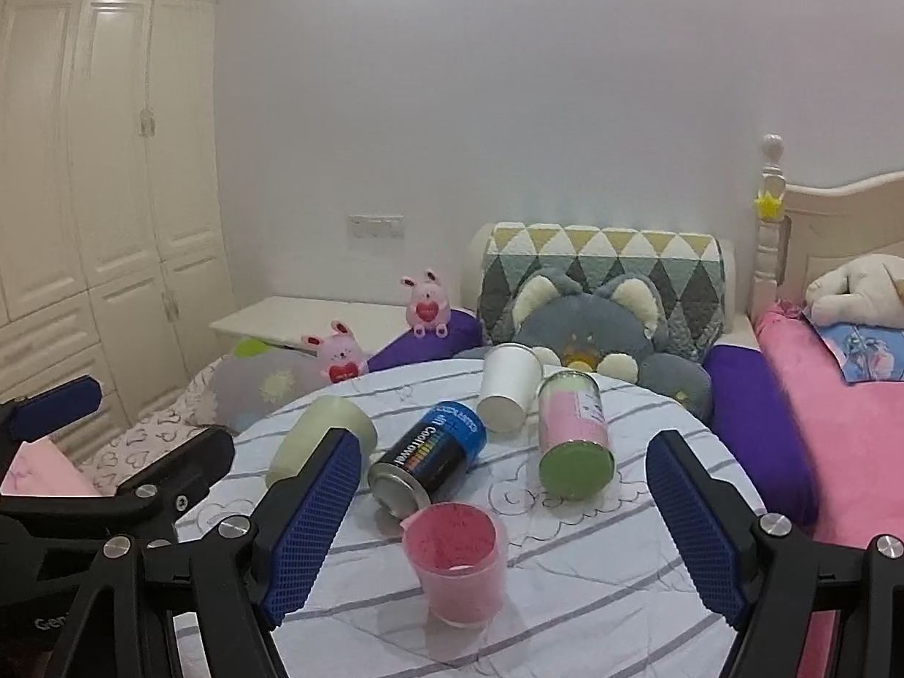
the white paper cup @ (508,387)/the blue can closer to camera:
the blue can
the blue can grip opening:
0.062 m
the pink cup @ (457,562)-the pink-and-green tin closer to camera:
the pink cup
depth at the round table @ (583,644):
0.228 m
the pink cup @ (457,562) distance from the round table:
0.100 m
